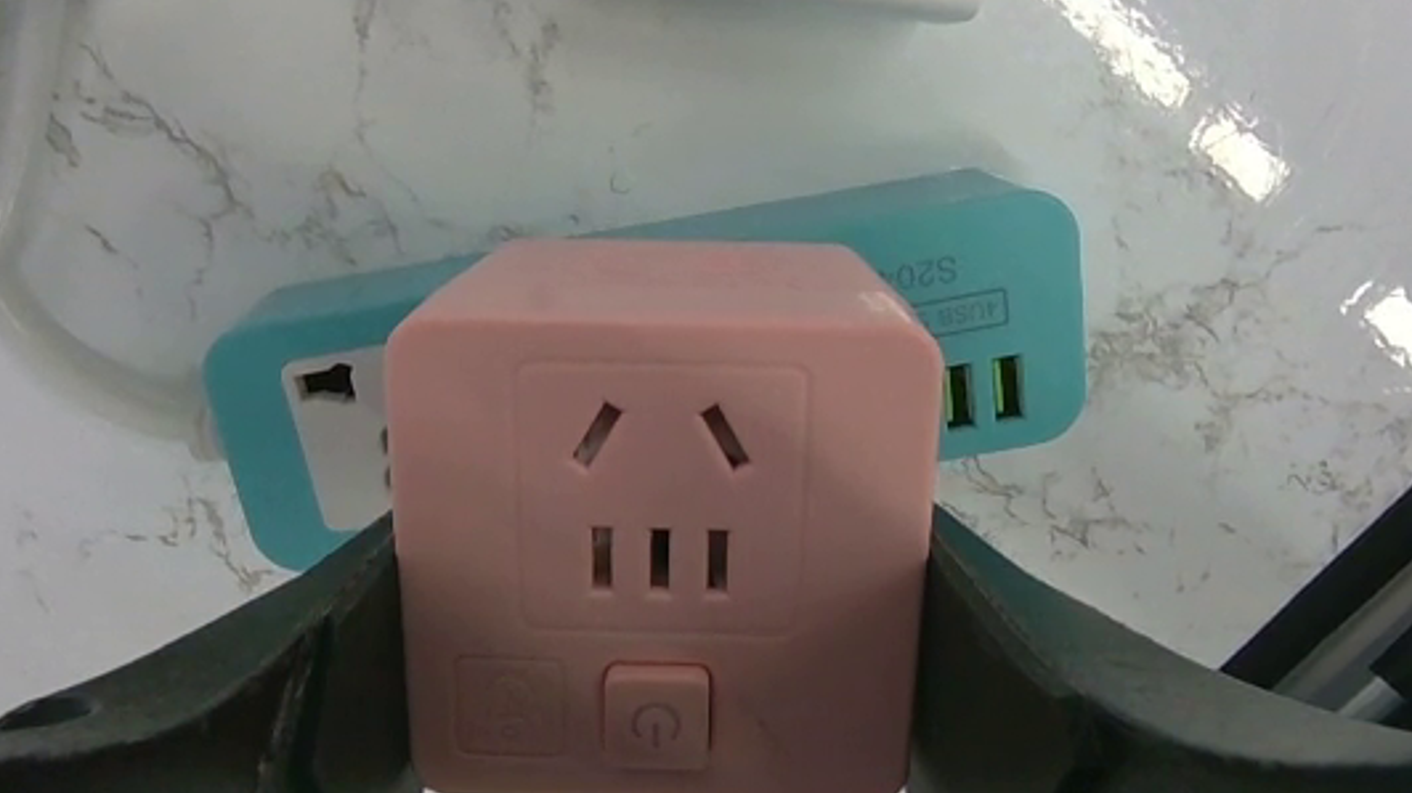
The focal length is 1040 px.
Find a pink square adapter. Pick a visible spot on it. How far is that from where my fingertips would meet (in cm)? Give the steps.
Where the fingertips would meet: pixel (667, 513), depth ≈ 14.9 cm
Pink square adapter: pixel (667, 444), depth ≈ 11.0 cm
Ahead = object depth − fingertip depth = 11.0 − 14.9 = -3.9 cm
Right of the fingertips ≈ 0.0 cm
Down from the fingertips ≈ -1.2 cm
Total distance = √(ahead² + right² + down²) = √((-3.9)² + 0.0² + (-1.2)²) = 4.1 cm
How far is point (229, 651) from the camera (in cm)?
8.8
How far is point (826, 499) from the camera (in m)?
0.111
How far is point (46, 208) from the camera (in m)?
0.201
